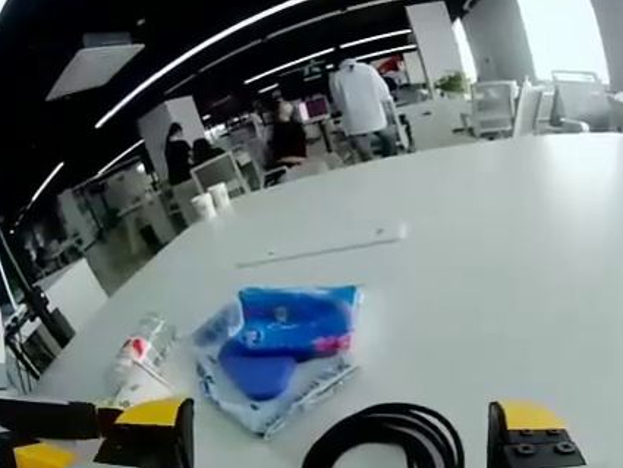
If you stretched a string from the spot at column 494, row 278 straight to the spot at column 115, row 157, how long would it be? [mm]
About 6293 mm, straight-line.

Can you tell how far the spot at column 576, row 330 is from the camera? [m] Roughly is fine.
Maybe 0.19 m.

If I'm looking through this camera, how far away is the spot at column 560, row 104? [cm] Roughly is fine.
137 cm.

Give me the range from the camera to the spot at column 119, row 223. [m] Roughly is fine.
About 4.60 m.

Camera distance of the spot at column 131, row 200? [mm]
Close to 4927 mm.

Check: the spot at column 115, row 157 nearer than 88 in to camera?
no

